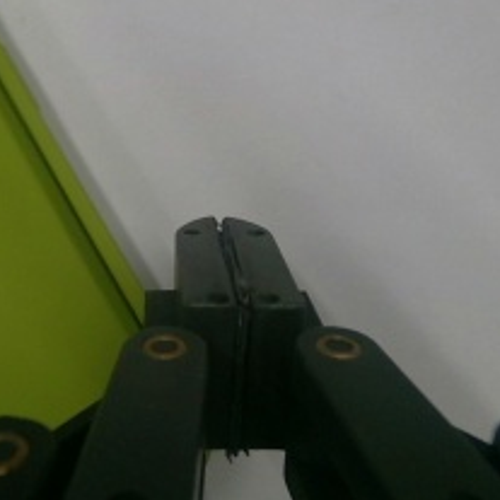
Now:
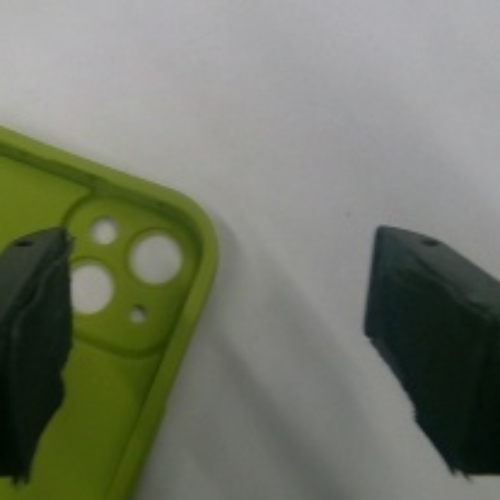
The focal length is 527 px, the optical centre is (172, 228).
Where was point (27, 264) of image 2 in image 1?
on the gripper
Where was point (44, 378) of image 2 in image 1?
on the gripper
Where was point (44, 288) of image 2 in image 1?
on the gripper
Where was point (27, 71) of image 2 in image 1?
out of view
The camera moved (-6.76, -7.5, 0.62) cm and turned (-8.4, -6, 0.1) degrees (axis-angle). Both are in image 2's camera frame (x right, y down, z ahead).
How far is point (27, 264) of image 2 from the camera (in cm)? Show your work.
Match in image 1: it moves with the camera, so can't triangulate
Depth by eye ~ 8.1 cm
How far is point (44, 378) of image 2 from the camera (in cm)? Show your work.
Match in image 1: it moves with the camera, so can't triangulate
Depth by eye ~ 7.8 cm
